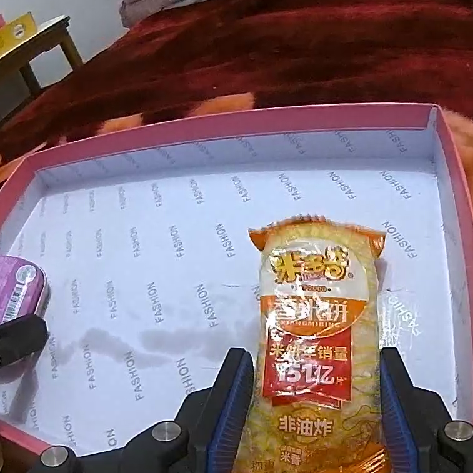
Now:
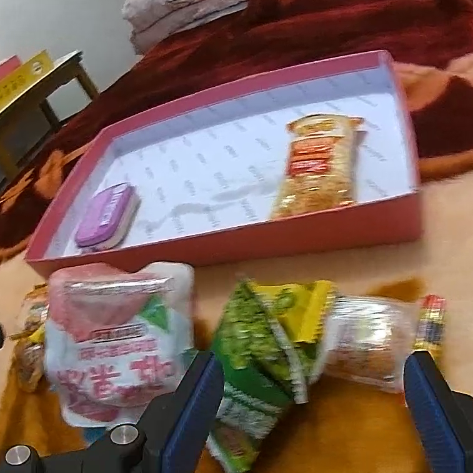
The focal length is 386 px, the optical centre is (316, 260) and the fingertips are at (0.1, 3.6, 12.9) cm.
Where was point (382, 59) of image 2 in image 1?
[431, 118]
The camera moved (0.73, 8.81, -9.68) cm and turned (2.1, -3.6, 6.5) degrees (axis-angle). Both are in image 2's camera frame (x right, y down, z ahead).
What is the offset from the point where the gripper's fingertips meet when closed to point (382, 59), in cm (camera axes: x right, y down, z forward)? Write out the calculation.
Same point in image 1: (431, 118)
Lens distortion: too large to triangulate
Estimated depth ~ 26.8 cm
Right of the camera ~ 5.2 cm
Down from the camera ~ -15.6 cm
Offset = (right, down, depth) - fingertips = (5.2, -15.6, 26.8) - (0.1, 3.6, 12.9) = (5.1, -19.2, 13.9) cm
Between the fingers? no
